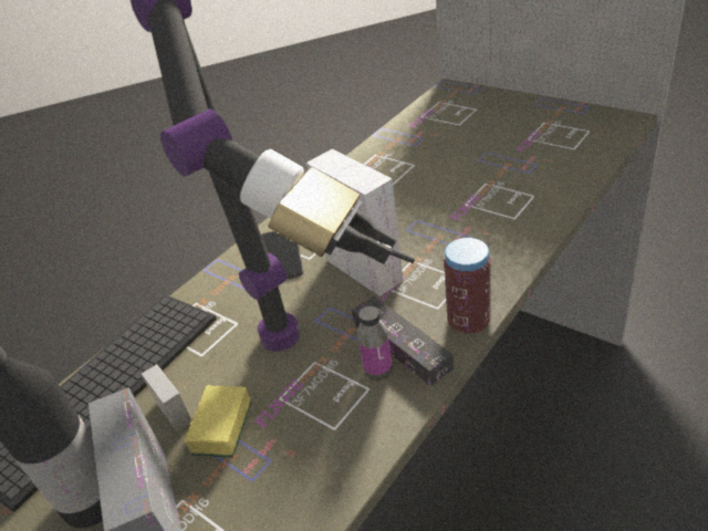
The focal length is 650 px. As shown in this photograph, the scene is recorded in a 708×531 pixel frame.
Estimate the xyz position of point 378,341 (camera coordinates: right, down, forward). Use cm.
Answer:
(3.7, 11.4, 98.1)

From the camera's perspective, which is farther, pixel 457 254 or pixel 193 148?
pixel 457 254

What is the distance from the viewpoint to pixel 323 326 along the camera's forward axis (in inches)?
45.09

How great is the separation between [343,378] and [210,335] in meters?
0.272

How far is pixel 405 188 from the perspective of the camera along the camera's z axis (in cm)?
144.6

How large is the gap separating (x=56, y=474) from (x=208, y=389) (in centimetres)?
25.2

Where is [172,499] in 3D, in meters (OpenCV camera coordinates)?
(-0.249, 0.320, 0.897)

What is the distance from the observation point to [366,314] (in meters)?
0.970

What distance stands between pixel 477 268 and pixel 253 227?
344 mm

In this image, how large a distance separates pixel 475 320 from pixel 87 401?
2.104 feet

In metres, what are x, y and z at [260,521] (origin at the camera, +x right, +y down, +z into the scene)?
(-0.125, 0.343, 0.876)

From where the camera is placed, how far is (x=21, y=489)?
0.950m

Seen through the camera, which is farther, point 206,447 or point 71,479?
point 206,447

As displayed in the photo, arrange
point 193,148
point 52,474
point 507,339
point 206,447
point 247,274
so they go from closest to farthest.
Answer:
point 193,148, point 52,474, point 206,447, point 247,274, point 507,339

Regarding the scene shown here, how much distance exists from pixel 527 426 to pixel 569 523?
30.0 centimetres

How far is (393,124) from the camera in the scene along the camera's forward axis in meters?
1.681

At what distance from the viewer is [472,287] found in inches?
39.92

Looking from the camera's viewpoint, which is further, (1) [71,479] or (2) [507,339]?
(2) [507,339]

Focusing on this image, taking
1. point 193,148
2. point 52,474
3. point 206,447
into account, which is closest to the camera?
point 193,148

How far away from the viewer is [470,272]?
0.999 metres

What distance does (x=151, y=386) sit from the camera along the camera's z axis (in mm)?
992

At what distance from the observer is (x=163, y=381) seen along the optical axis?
3.272 feet

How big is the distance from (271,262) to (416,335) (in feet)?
0.849
